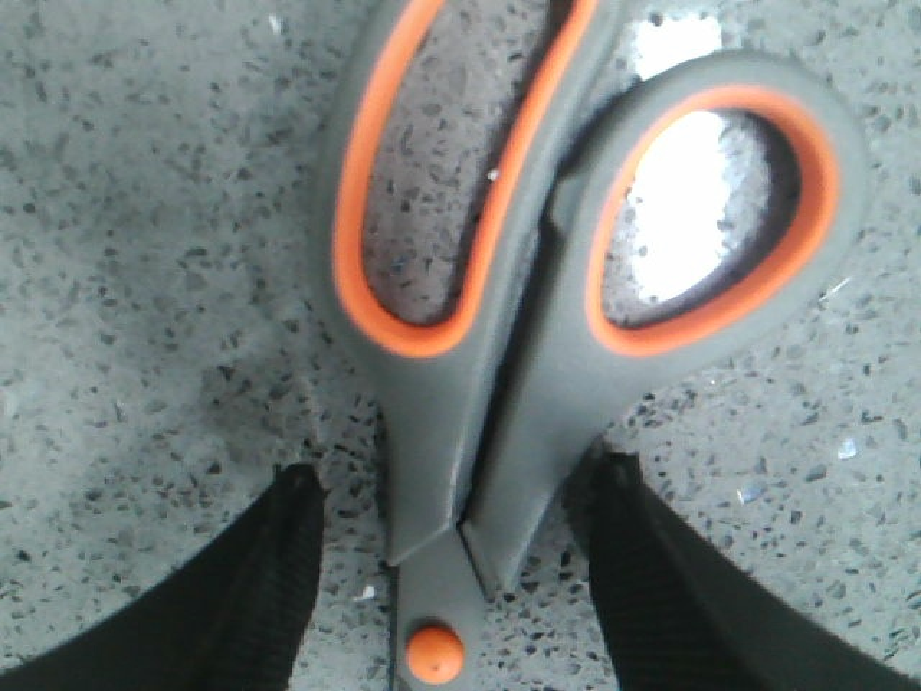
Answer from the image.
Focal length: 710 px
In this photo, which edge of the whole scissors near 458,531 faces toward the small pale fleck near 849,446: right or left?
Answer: right
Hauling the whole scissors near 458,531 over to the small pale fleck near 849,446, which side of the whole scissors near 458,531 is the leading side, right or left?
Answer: right
